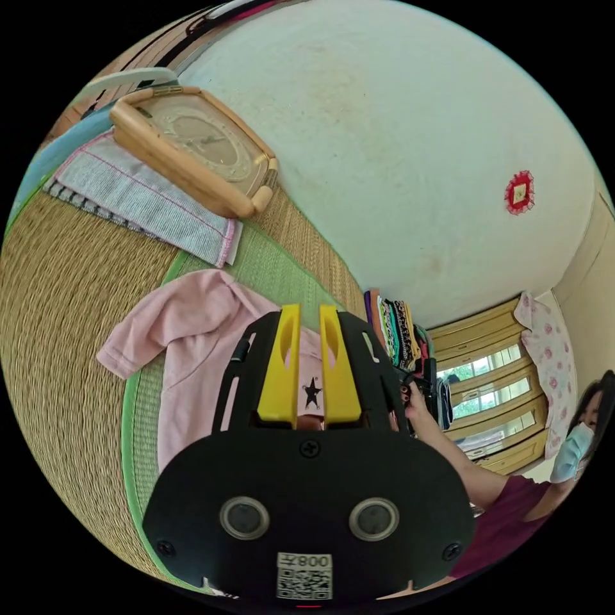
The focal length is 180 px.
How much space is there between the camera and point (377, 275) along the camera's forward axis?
42.90 inches

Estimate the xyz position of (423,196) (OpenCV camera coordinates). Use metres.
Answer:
(0.483, -0.503, 0.592)

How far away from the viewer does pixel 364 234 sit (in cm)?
80.1

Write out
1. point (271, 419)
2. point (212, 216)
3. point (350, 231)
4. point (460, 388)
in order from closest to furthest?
point (271, 419)
point (212, 216)
point (350, 231)
point (460, 388)

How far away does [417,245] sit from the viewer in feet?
2.784

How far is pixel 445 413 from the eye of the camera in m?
1.156

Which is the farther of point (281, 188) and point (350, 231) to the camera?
point (350, 231)

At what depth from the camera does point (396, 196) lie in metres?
0.610

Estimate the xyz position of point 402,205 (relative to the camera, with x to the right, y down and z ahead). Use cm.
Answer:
(39.9, -47.2, 64.5)

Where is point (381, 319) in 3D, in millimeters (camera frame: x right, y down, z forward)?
(440, 38, 1084)

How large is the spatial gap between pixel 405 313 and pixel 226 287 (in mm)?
1055

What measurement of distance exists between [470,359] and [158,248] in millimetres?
2460

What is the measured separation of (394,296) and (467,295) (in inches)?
33.62

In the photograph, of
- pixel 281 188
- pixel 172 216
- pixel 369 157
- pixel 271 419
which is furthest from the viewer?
pixel 281 188

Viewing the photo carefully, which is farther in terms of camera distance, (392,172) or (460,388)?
(460,388)

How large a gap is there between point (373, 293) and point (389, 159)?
0.836 m

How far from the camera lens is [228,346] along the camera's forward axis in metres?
0.262

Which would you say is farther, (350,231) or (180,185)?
(350,231)

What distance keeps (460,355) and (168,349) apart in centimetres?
236.1

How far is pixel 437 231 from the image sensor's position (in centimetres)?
75.0

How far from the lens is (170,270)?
21.1 cm

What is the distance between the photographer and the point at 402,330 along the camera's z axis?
3.334ft

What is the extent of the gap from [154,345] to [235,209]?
0.831 feet
